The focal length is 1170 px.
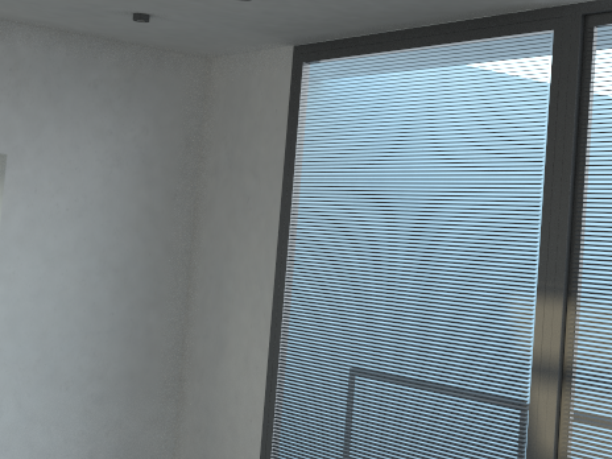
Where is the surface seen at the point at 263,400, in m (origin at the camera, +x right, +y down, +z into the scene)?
(-0.22, 0.90, 6.27)

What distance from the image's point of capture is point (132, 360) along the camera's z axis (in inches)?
268

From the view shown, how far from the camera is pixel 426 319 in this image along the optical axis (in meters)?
5.27

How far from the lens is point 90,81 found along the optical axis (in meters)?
6.60

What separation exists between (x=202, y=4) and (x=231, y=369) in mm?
2141

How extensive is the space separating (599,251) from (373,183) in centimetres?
148

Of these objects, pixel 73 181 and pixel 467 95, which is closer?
pixel 467 95

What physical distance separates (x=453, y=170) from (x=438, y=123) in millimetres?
242

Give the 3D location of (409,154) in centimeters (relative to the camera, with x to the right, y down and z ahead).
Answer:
(49, -35, 545)

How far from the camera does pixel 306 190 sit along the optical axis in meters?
6.07

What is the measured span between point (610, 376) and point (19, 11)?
3454mm

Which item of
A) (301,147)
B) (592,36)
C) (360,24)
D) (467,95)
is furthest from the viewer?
(301,147)

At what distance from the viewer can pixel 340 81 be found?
19.5 ft

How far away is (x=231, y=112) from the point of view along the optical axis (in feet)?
22.1

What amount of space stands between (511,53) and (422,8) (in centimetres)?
43

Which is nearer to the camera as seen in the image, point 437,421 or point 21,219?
point 437,421

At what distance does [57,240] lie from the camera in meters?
6.53

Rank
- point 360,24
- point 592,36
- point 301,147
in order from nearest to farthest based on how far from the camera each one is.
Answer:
point 592,36 → point 360,24 → point 301,147

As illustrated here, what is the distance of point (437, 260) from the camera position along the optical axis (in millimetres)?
5235

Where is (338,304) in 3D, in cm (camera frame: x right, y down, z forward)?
(16, 37, 582)

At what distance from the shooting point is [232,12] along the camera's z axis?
5501mm

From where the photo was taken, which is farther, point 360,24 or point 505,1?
point 360,24

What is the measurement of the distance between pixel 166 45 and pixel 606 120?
2.97 m
